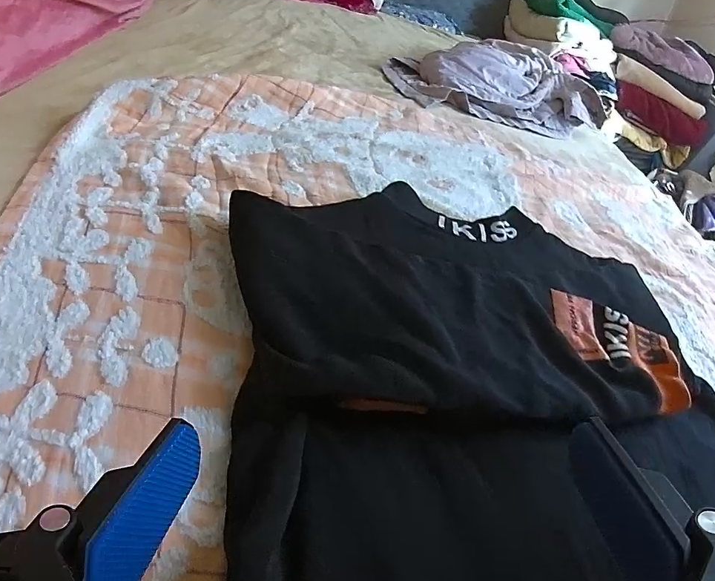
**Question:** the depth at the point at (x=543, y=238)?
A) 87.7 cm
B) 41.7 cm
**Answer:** B

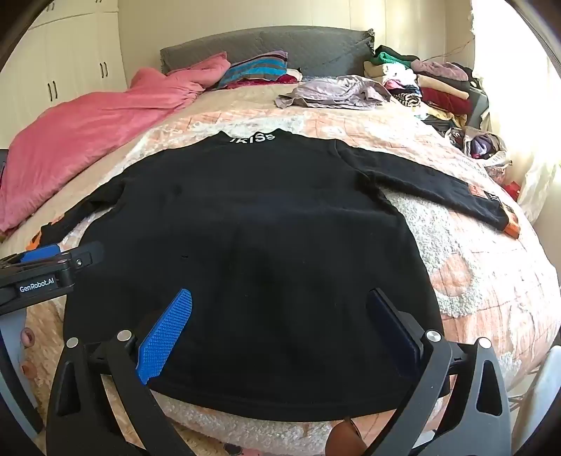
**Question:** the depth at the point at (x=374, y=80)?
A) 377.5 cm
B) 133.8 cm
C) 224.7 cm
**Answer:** B

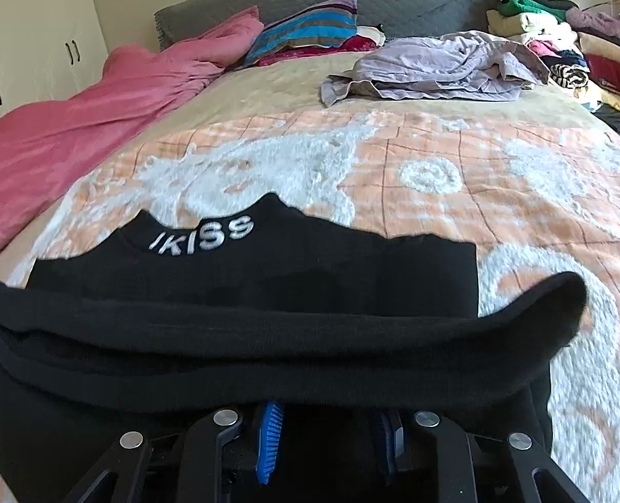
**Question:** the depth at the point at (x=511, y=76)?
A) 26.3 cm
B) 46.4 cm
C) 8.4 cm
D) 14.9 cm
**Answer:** B

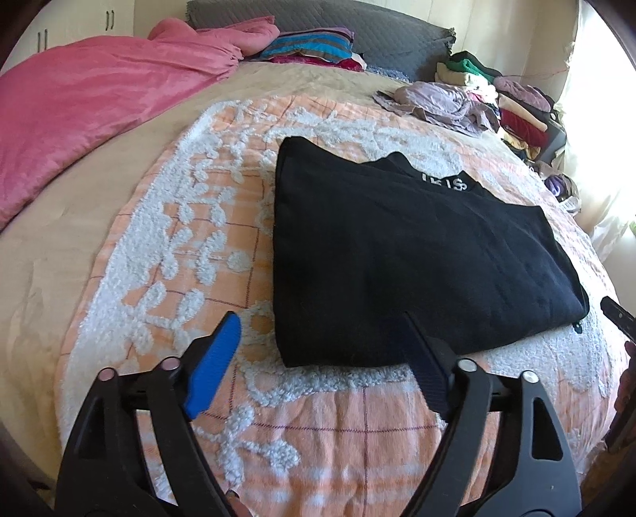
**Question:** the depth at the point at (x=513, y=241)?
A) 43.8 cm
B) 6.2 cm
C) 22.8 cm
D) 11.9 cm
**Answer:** C

